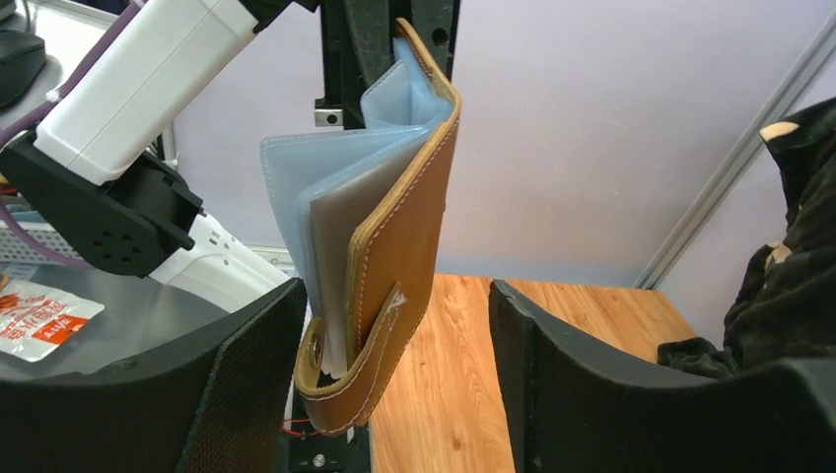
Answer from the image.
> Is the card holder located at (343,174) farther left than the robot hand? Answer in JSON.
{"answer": true}
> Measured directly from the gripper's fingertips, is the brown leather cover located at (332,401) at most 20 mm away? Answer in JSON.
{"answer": false}
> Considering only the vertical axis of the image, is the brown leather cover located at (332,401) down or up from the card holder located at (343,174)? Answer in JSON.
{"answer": "down"}
